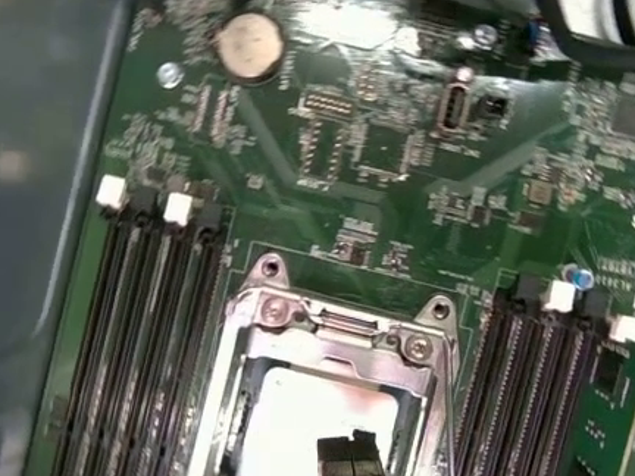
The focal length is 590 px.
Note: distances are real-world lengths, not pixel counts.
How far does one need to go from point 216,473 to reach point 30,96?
0.125 m

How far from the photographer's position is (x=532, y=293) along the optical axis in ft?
0.559

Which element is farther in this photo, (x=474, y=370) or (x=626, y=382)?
(x=474, y=370)

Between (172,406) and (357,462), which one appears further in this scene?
(172,406)

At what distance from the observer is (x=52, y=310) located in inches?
7.23

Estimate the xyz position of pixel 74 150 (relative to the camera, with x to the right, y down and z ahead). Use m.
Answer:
(-0.074, -0.027, 0.176)

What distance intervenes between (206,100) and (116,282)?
0.065 m

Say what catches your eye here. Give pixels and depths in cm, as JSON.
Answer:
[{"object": "cpu", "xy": [285, 431], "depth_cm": 18.2}, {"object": "open motherboard socket", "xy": [332, 323], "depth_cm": 18.3}]

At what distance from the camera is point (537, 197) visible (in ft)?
0.602

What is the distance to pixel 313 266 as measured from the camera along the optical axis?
0.616ft

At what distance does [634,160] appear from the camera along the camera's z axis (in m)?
0.185

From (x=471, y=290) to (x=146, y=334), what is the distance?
105 millimetres

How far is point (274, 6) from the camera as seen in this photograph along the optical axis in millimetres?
184

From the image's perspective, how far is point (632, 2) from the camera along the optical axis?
19.5 centimetres

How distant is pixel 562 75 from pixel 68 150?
15.4 cm

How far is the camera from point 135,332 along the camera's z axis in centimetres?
18.7

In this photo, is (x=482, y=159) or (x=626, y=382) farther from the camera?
(x=482, y=159)

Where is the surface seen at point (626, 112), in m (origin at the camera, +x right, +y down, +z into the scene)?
(0.099, -0.040, 0.184)
